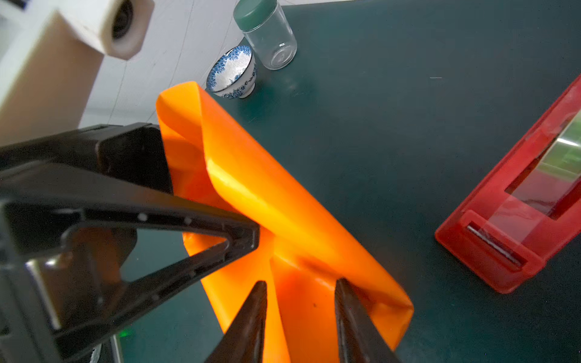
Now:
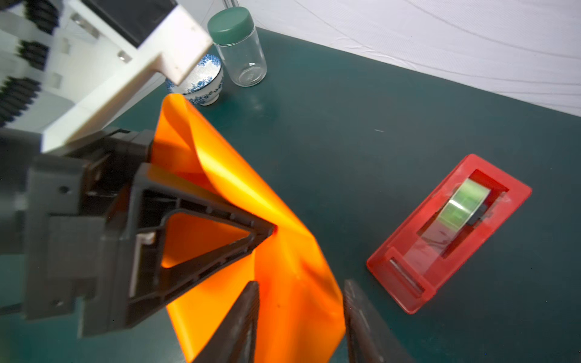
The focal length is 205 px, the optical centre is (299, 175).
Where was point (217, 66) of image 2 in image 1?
[248, 55]
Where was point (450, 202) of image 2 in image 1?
[559, 142]
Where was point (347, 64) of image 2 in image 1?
[387, 11]
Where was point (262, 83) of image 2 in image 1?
[294, 61]
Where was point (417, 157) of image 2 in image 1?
[495, 98]
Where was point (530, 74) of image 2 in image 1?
out of view
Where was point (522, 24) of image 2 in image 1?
out of view
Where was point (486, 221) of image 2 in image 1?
out of view
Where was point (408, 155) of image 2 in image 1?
[482, 99]
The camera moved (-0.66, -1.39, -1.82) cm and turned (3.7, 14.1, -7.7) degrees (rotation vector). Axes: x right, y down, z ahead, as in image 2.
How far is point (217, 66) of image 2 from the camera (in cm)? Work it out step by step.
Match in image 1: (248, 55)
Lens distortion: small, but non-square pixels can throw off triangulation
Depth ~ 42.6 cm
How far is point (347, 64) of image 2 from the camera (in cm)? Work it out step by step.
Match in image 1: (387, 11)
Lens distortion: small, but non-square pixels can throw off triangulation
Depth ~ 42.6 cm
